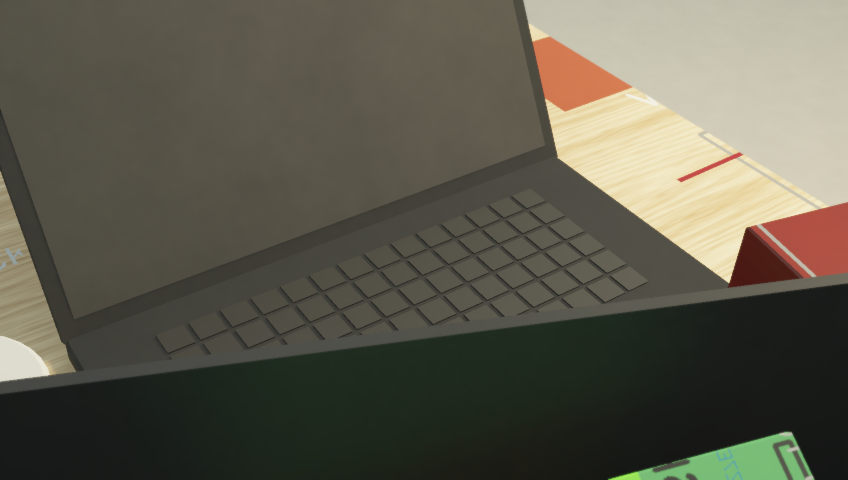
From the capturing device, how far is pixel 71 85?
53.2 cm

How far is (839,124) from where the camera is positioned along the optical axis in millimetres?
2302

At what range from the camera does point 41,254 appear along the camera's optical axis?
0.531 metres

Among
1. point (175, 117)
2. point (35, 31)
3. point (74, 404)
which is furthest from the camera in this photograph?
point (175, 117)

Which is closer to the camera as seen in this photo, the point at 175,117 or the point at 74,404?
the point at 74,404

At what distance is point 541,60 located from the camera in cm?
83.6

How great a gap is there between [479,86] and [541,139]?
0.204 feet

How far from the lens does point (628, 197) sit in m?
0.687

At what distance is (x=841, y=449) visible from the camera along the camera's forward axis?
0.331 m

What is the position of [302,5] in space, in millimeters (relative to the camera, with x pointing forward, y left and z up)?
(596, 72, 139)

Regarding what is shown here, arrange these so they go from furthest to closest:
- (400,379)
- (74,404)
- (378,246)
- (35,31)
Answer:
(378,246) > (35,31) > (400,379) > (74,404)

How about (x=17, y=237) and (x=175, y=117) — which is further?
(x=17, y=237)

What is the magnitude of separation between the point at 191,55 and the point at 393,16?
0.437ft

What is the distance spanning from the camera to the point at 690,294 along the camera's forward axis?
27.3 centimetres

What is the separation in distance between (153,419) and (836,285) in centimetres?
18.7

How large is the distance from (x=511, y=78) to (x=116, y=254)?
11.23 inches

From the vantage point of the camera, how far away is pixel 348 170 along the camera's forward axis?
62.0 centimetres

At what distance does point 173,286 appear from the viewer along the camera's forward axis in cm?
56.9

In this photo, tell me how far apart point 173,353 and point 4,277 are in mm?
136

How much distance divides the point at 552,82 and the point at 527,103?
0.429 ft

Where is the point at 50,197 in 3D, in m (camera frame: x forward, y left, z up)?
(0.531, 0.197, 0.022)

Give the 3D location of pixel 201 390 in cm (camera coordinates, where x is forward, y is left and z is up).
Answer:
(24.9, 5.5, -3.7)
